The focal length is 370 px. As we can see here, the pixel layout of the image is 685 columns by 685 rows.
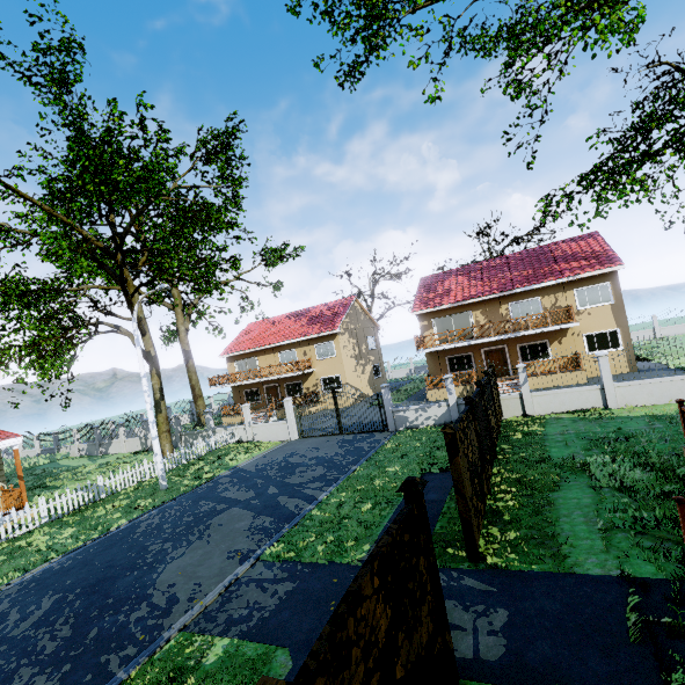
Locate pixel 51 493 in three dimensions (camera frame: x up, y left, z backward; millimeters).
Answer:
(-7948, 15298, -19378)

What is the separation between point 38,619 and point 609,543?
468 inches

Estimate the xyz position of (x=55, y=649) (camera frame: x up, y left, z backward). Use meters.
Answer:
(-5.86, 5.48, -6.97)

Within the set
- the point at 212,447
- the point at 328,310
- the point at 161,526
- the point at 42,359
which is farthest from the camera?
the point at 328,310

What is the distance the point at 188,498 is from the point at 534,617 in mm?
13166

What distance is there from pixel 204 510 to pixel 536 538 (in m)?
10.6

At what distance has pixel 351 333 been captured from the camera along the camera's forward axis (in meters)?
34.9

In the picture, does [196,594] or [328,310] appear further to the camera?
[328,310]

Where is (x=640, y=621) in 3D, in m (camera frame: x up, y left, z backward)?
(-3.72, -3.96, -4.86)

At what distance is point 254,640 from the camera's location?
6.09 m

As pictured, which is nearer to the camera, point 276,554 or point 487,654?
point 487,654

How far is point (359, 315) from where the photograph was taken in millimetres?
37459

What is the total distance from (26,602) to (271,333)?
28.6 m

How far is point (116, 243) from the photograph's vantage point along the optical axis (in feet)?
54.4

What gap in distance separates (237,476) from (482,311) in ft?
65.8

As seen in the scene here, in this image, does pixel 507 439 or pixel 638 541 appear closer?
pixel 638 541

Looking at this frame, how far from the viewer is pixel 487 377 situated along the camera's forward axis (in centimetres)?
1450

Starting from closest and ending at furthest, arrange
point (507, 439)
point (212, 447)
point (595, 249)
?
1. point (507, 439)
2. point (212, 447)
3. point (595, 249)

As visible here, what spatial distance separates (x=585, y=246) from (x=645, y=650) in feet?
91.7

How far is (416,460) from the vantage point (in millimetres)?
13542

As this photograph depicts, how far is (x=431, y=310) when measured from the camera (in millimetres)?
28009

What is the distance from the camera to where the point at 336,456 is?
16.8 metres

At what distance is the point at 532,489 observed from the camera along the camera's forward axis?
9.38 meters
